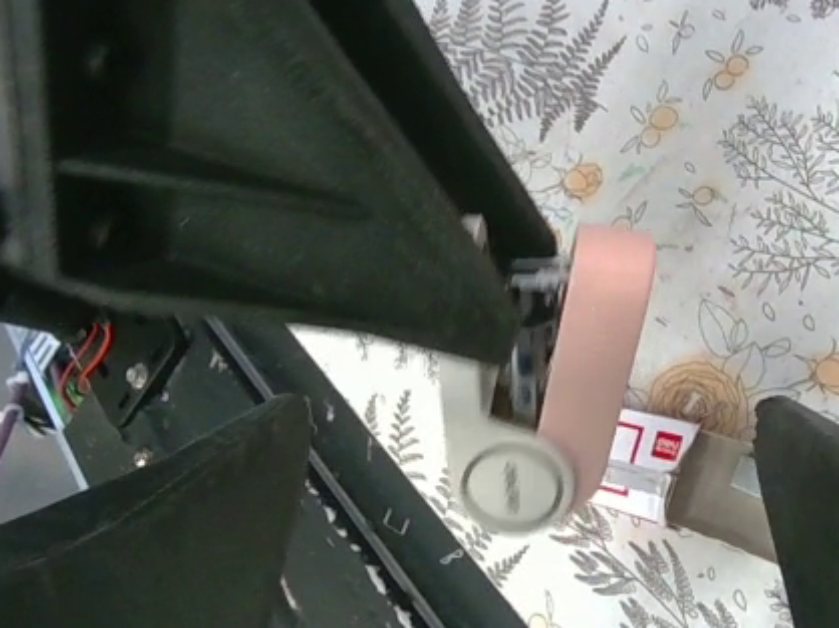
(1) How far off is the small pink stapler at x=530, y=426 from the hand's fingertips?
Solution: Approx. 11 millimeters.
